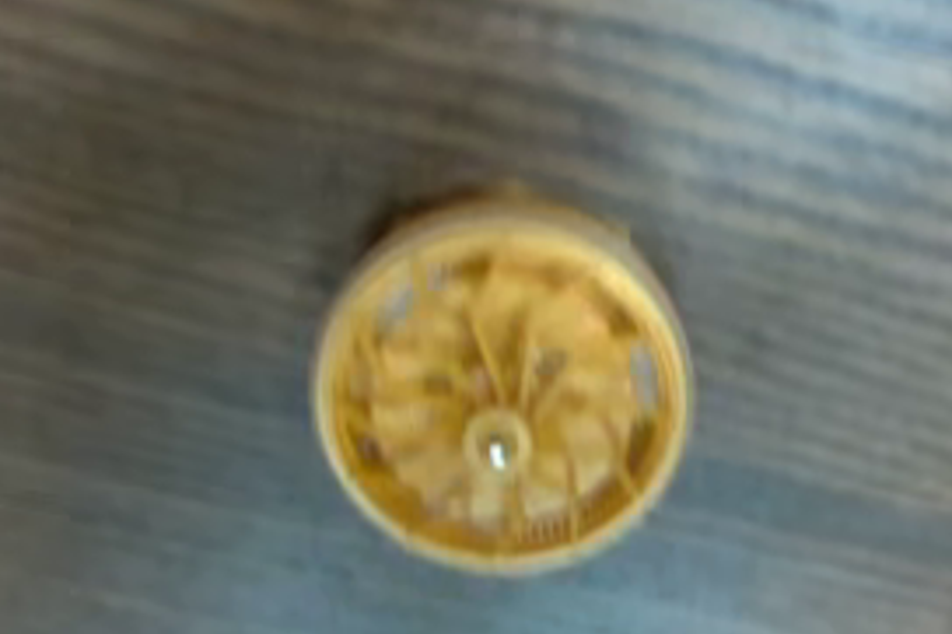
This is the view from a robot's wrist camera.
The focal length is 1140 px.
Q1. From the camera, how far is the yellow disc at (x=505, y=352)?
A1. Somewhere near 150 mm.

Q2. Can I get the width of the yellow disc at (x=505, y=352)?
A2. About 49 mm, judging by the image.

